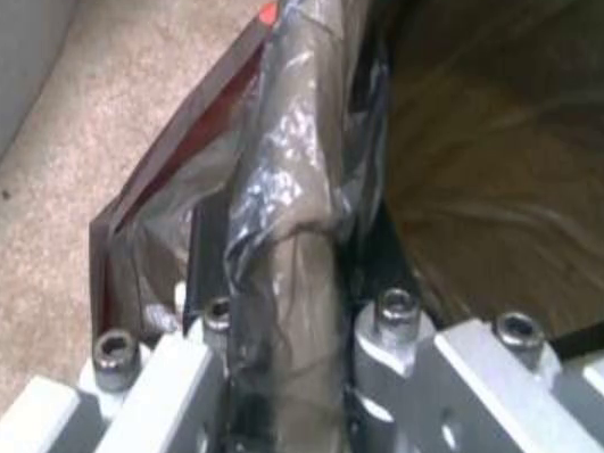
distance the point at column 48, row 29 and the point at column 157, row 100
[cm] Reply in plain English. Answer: The 3D distance between the point at column 48, row 29 and the point at column 157, row 100 comes to 18.2 centimeters.
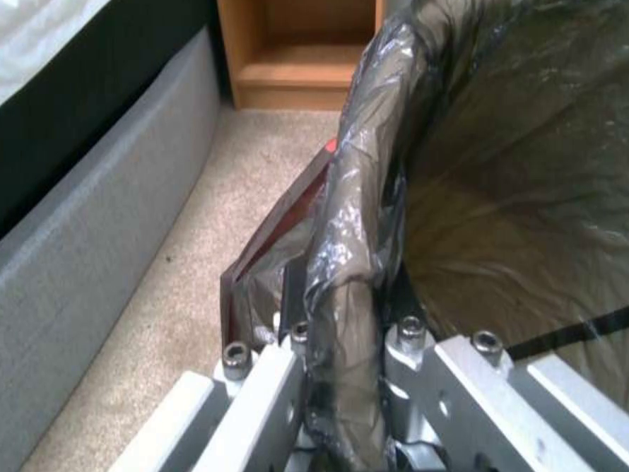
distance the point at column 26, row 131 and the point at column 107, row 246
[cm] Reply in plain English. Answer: The 3D distance between the point at column 26, row 131 and the point at column 107, row 246 comes to 16.4 centimeters.
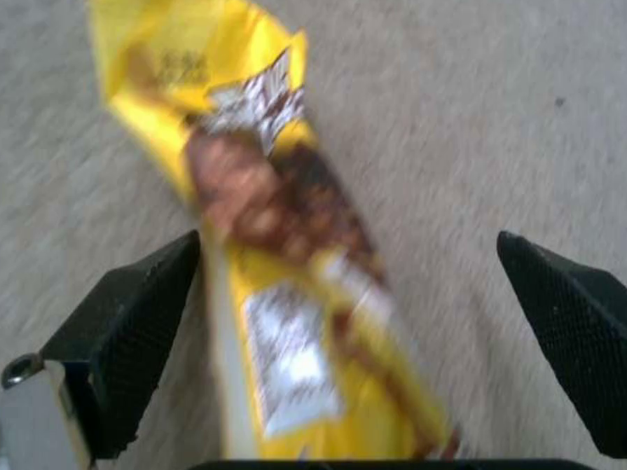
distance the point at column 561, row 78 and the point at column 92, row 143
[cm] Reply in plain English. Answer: The 3D distance between the point at column 561, row 78 and the point at column 92, row 143 comes to 26.6 centimeters.
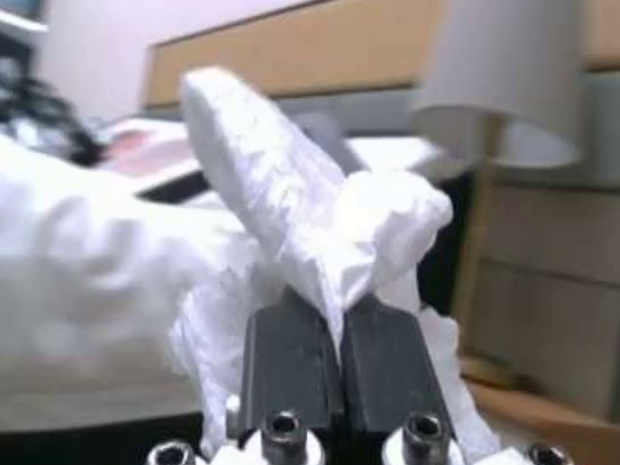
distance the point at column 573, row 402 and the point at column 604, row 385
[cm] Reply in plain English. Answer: The 3D distance between the point at column 573, row 402 and the point at column 604, row 385 comes to 5.4 centimeters.
